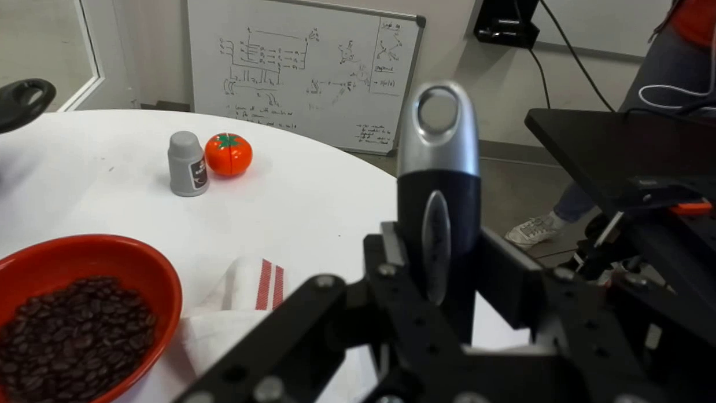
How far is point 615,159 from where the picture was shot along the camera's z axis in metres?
0.51

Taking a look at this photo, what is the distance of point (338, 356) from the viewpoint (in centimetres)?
11.9

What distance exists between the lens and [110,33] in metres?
1.53

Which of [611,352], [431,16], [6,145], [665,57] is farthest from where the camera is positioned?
[431,16]

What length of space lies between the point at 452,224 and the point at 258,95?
6.477 feet

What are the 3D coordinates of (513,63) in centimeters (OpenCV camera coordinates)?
(71.6, -63.4, 196.0)

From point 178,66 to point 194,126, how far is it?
1.46m

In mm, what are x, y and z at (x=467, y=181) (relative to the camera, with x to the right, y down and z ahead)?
(38, -7, 149)

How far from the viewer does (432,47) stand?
1889 mm

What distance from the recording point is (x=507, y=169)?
2.28 meters

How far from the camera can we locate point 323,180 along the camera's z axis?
0.58m

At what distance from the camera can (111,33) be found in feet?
5.04

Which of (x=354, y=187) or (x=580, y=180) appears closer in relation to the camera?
(x=580, y=180)

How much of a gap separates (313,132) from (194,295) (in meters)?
1.77

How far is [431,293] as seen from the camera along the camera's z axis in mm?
149

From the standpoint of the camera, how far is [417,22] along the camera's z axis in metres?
1.79

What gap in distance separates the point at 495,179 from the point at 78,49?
1.85 m

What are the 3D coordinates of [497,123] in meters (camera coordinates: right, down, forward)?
(0.717, -0.403, 2.188)

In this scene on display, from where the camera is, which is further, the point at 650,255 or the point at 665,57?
the point at 665,57

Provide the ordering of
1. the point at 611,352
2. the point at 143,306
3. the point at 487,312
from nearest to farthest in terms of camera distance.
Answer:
1. the point at 611,352
2. the point at 143,306
3. the point at 487,312

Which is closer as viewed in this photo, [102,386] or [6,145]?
[102,386]

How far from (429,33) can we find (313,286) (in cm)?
191.2

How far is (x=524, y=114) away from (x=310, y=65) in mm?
1098
